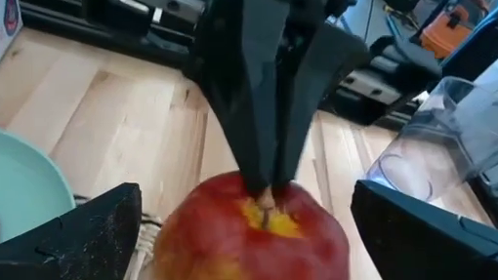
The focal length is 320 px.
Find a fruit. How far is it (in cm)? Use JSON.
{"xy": [252, 240], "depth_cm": 10.1}
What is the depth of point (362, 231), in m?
0.100
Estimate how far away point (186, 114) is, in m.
0.368
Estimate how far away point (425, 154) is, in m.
0.301
